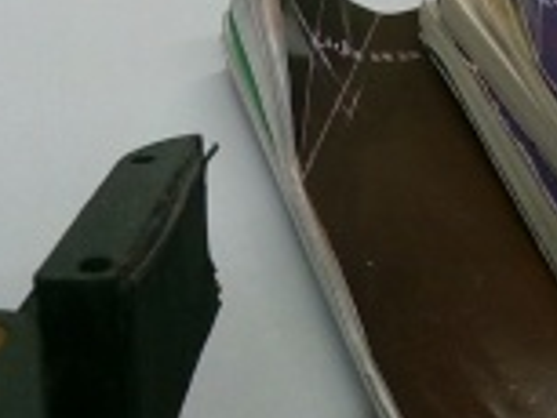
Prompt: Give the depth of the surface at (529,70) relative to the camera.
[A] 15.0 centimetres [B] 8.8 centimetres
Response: A

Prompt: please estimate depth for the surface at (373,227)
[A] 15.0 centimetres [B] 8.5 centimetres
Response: A

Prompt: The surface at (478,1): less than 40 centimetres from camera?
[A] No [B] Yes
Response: B

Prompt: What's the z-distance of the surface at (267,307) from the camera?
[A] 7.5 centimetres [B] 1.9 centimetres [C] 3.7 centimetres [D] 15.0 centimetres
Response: D

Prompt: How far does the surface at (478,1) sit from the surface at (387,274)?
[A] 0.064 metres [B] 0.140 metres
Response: A

